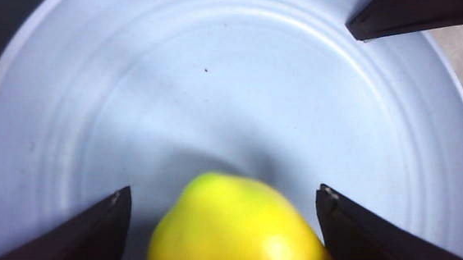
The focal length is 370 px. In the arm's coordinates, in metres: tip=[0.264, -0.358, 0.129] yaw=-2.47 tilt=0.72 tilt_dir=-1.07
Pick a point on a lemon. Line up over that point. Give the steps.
Lemon: pixel (243, 253)
Going straight down, the gripper lands at: (225, 198)
Error right in the picture ≈ 0.000 m
Error up in the picture ≈ -0.019 m
Picture right, in the arm's axes = (cos(yaw), sin(yaw)) = (cos(-2.47), sin(-2.47)) = (-0.783, -0.622)
Picture up, in the arm's axes = (-sin(yaw), cos(yaw)) = (0.622, -0.783)
Move = error right * picture right + error up * picture up = 0.000 * (-0.783, -0.622) + (-0.019) * (0.622, -0.783) = (-0.012, 0.015) m
Target = tip + move = (0.264, -0.358) + (-0.012, 0.015) = (0.252, -0.343) m
Distance to move = sqrt((-0.012)^2 + 0.015^2) = 0.019 m
Lined up to begin with (within 0.02 m)? 0.019 < 0.02, so yes
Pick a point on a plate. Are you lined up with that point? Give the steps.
Plate: pixel (227, 49)
Going straight down, the gripper lands at: (225, 198)
Error right in the picture ≈ 0.004 m
Error up in the picture ≈ 0.069 m
Picture right, in the arm's axes = (cos(yaw), sin(yaw)) = (cos(-2.47), sin(-2.47)) = (-0.783, -0.622)
Picture up, in the arm's axes = (-sin(yaw), cos(yaw)) = (0.622, -0.783)
Move = error right * picture right + error up * picture up = 0.004 * (-0.783, -0.622) + 0.069 * (0.622, -0.783) = (0.040, -0.057) m
Target = tip + move = (0.264, -0.358) + (0.040, -0.057) = (0.304, -0.415) m
Distance to move = sqrt(0.040^2 + (-0.057)^2) = 0.070 m
Lined up (within 0.02 m)? 0.070 >= 0.02, so no
